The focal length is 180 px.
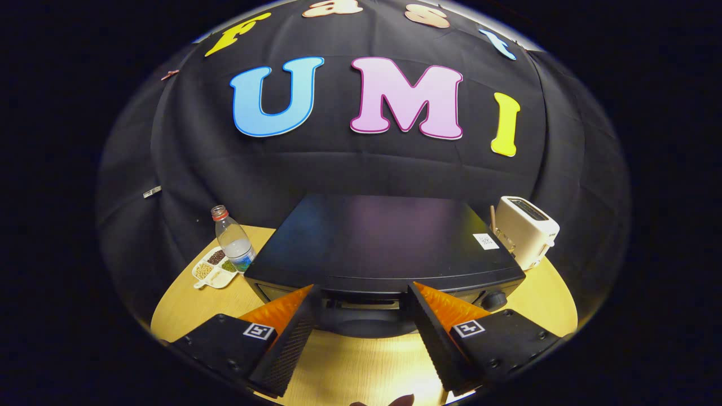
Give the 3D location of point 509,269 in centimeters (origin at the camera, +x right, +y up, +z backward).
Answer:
(17.9, -9.2, -15.9)

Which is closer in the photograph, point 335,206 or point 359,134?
point 335,206

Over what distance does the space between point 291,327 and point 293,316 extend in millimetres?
14

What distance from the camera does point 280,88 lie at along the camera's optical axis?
1.310 ft

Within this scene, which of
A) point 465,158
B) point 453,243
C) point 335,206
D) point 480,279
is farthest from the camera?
point 465,158

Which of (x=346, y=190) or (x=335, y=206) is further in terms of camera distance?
(x=346, y=190)

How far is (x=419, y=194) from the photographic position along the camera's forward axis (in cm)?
61.9

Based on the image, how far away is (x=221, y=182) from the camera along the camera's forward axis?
0.530 m

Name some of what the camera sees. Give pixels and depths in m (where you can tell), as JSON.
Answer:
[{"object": "round wooden table", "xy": [361, 366]}, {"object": "round knob", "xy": [493, 300]}, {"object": "white pop-up toaster", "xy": [527, 230]}, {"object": "red cap", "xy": [220, 216], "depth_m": 0.251}, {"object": "black toaster oven", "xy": [383, 237], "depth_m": 0.229}]

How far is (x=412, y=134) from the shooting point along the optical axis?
516 millimetres

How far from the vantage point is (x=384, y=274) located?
0.554ft

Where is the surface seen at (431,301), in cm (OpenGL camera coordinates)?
(4.6, -7.7, -10.5)

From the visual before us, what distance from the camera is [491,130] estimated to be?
505 millimetres

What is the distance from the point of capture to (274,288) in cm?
15.1

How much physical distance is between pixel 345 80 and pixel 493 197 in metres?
0.765

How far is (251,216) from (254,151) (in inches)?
11.59

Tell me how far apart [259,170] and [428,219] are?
1.818 feet

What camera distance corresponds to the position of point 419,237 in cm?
22.9
